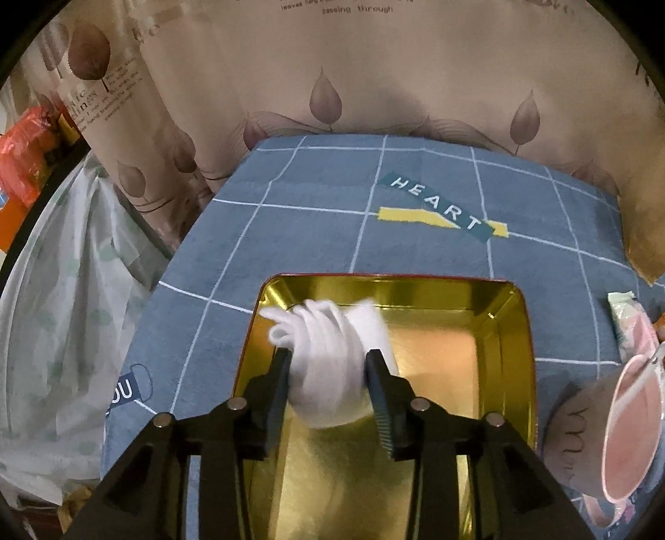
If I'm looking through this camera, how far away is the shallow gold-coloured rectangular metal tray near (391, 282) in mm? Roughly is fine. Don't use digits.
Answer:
One hundred fifty-seven millimetres.
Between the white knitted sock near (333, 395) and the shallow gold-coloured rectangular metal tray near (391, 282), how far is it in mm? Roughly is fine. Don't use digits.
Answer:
Eighty millimetres.
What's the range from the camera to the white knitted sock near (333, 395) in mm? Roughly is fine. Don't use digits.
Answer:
One hundred ten millimetres.
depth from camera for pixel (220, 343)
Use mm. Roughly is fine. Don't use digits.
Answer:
Two hundred four millimetres.
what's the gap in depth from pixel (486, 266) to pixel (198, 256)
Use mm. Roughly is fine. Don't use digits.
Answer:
Fifty-six millimetres.
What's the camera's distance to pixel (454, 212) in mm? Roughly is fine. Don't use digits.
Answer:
Two hundred twenty-nine millimetres.
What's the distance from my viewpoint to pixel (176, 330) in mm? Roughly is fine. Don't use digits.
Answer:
Two hundred fourteen millimetres.
